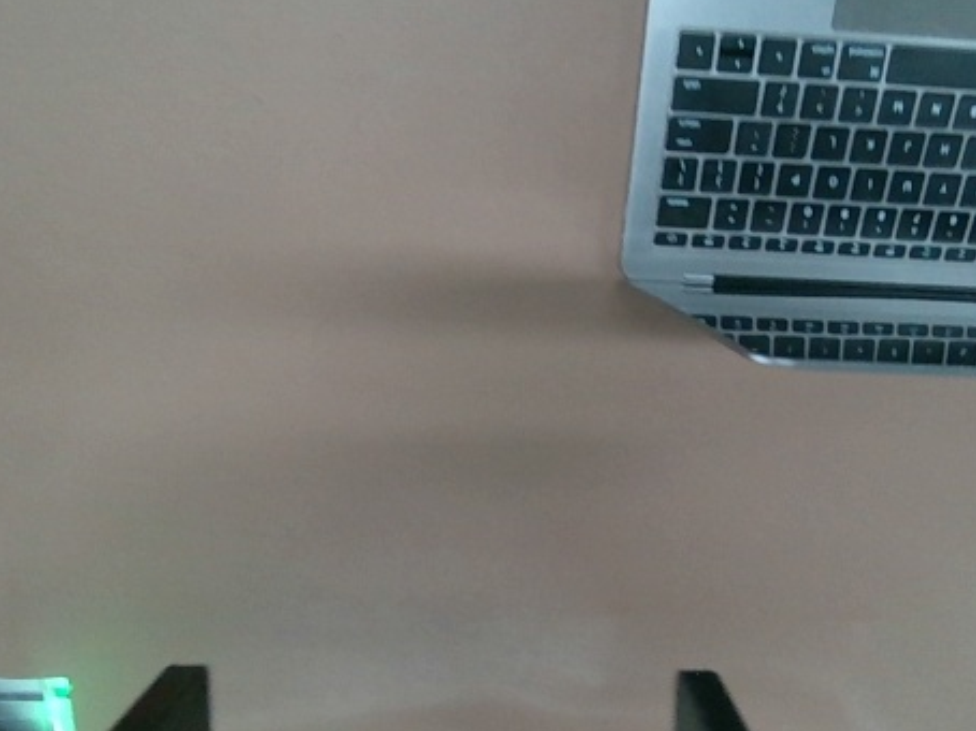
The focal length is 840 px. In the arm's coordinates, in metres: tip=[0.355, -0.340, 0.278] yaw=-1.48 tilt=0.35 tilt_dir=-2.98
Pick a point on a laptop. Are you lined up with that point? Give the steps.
Laptop: pixel (908, 130)
Going straight down, the gripper lands at: (458, 264)
Error right in the image ≈ 0.218 m
Error up in the image ≈ 0.061 m
Image right, in the arm's axes = (cos(yaw), sin(yaw)) = (cos(-1.48), sin(-1.48)) = (0.091, -0.996)
Image up, in the arm's axes = (-sin(yaw), cos(yaw)) = (0.996, 0.091)
Move = error right · image right + error up · image up = 0.218 · (0.091, -0.996) + 0.061 · (0.996, 0.091) = (0.081, -0.212) m
Goal = tip + move = (0.355, -0.340) + (0.081, -0.212) = (0.436, -0.552) m
Distance to move = √(0.081² + (-0.212)²) = 0.227 m
Lined up (within 0.02 m)? 0.227 ≥ 0.02, so no
